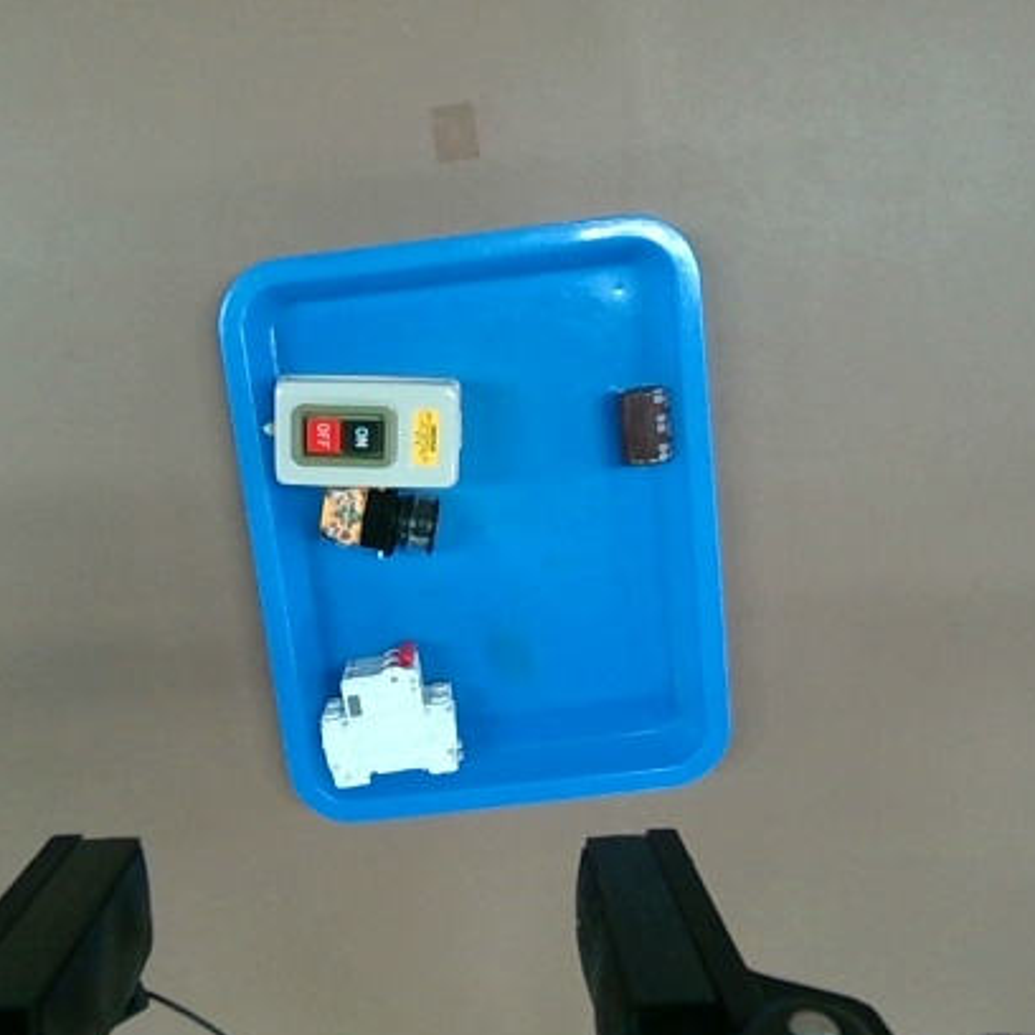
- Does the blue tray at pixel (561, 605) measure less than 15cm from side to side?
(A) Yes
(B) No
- B
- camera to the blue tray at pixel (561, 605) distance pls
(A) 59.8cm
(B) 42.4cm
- A
